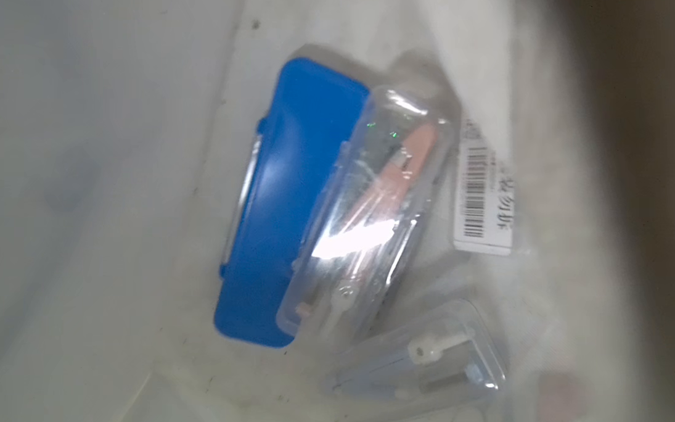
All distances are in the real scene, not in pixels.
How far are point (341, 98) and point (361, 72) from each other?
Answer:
1.6 cm
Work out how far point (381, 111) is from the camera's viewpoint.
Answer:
20.7 cm
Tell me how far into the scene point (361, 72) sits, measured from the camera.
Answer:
20.9 cm
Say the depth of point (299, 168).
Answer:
21.7 cm
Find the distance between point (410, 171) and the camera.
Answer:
21.1 cm
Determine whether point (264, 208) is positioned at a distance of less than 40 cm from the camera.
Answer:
Yes
